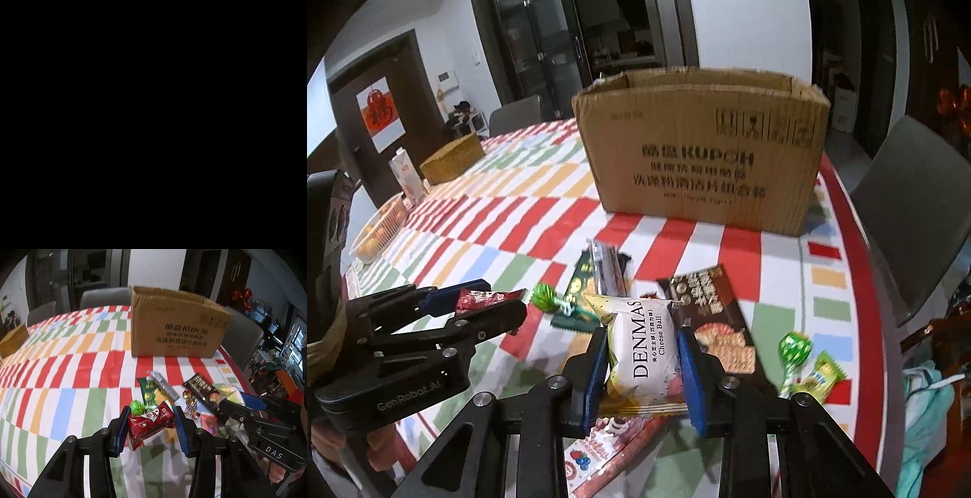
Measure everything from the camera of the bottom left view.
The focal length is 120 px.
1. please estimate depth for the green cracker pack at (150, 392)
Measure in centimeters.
20.9
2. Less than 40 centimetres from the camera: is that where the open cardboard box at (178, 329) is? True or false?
true
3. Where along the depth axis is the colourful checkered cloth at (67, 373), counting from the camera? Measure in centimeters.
22.7
